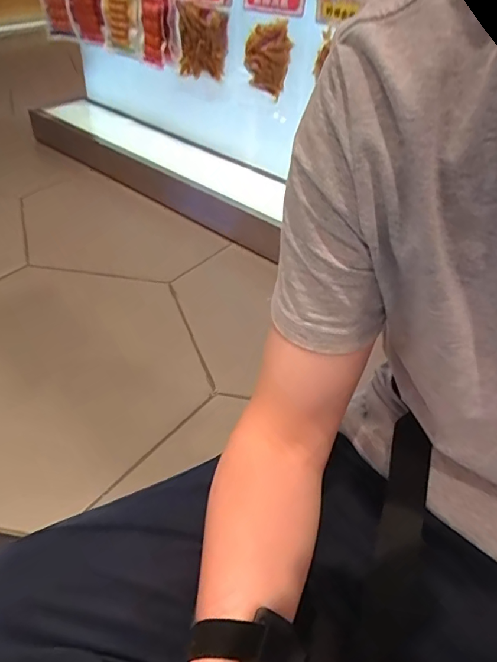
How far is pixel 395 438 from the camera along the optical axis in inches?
16.56

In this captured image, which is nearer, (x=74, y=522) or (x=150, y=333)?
(x=74, y=522)

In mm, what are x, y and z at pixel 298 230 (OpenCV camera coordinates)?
(33, -67, 312)

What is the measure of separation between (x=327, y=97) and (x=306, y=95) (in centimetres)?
78.1

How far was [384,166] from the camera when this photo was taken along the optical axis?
259 mm

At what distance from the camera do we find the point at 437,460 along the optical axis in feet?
1.294

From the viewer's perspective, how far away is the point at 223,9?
39.80 inches

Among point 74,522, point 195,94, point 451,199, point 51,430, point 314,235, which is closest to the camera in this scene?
point 451,199

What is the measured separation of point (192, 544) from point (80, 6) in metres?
1.609

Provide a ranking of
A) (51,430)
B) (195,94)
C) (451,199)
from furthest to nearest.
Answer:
(195,94) → (51,430) → (451,199)

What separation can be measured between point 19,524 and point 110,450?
0.239 m

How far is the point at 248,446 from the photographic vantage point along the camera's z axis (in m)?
0.365

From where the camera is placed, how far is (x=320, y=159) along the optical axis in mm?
280

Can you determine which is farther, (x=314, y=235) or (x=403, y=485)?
(x=403, y=485)

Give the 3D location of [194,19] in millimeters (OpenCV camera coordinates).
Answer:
(-122, -698, 1055)

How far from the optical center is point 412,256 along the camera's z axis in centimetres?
27.1

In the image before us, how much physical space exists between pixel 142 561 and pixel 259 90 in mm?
1035

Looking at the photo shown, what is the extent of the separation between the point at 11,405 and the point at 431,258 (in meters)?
0.950

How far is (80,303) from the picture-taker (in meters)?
1.003

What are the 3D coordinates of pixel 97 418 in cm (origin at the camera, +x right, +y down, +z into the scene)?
(-35.5, 20.6, 109.1)

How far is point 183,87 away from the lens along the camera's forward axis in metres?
1.181

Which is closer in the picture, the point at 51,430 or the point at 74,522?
the point at 74,522

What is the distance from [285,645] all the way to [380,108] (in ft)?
1.072
